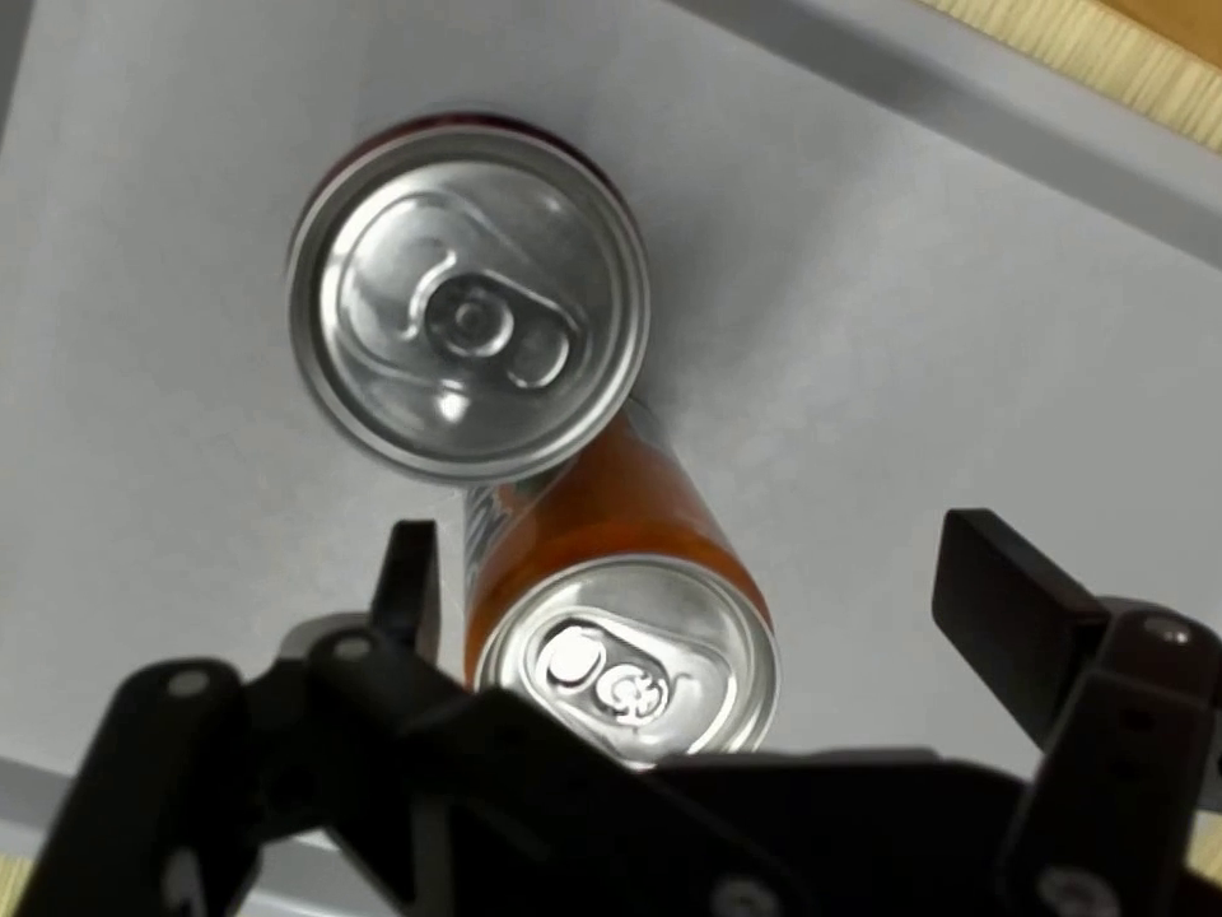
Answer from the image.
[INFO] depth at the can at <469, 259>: 135 mm.
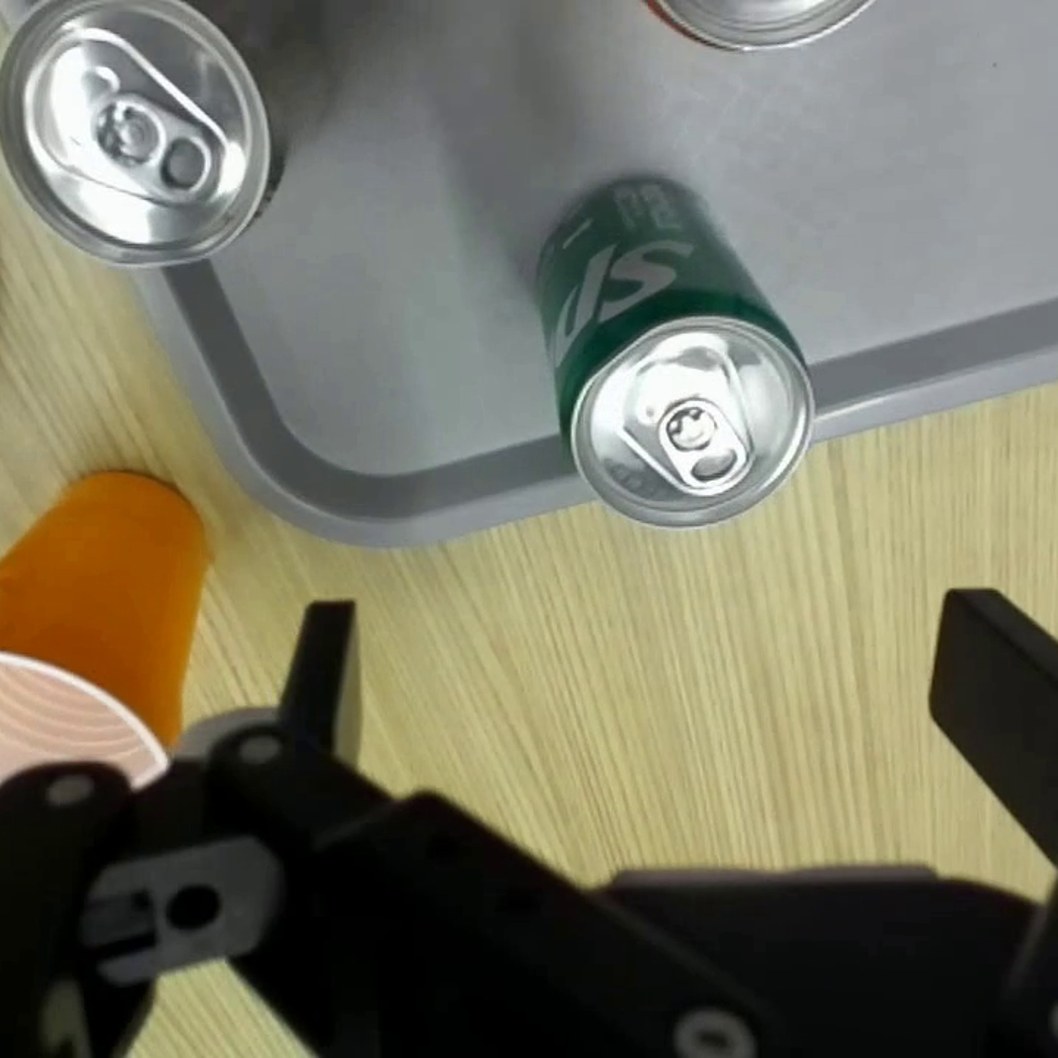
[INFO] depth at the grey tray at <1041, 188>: 314 mm.
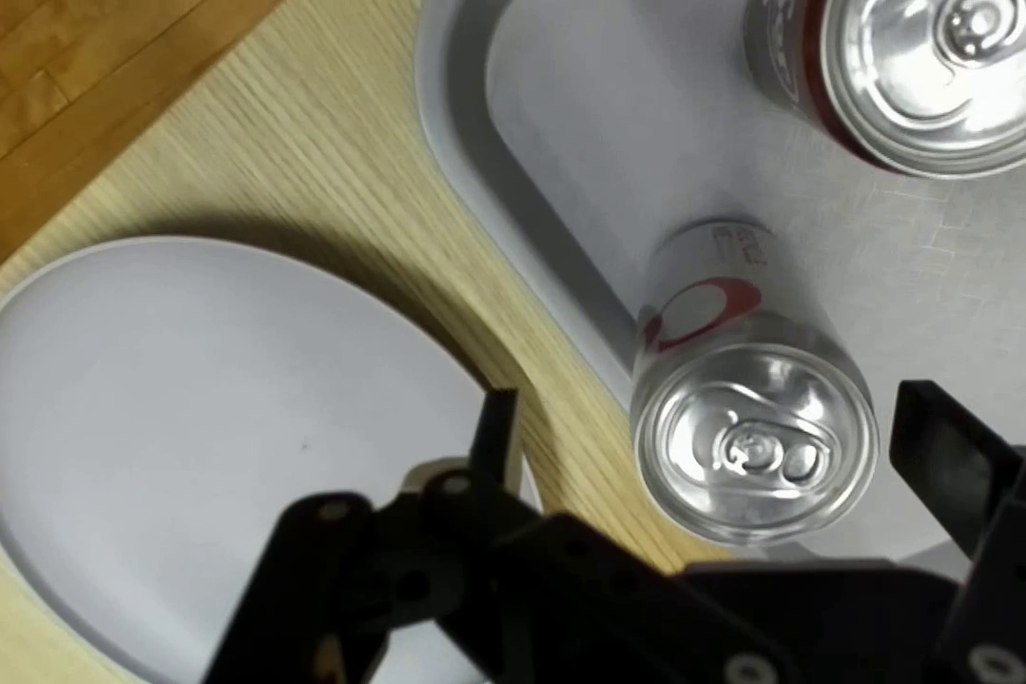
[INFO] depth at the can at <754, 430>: 156 mm.
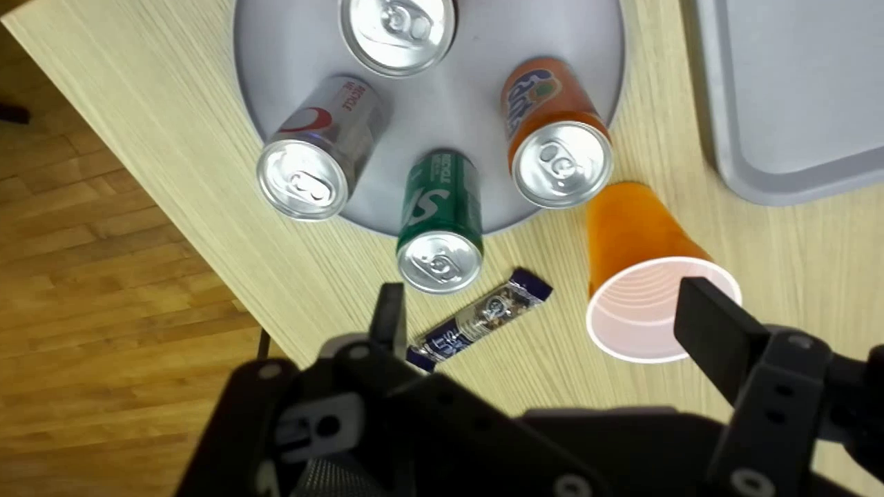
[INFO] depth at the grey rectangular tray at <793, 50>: 328 mm.
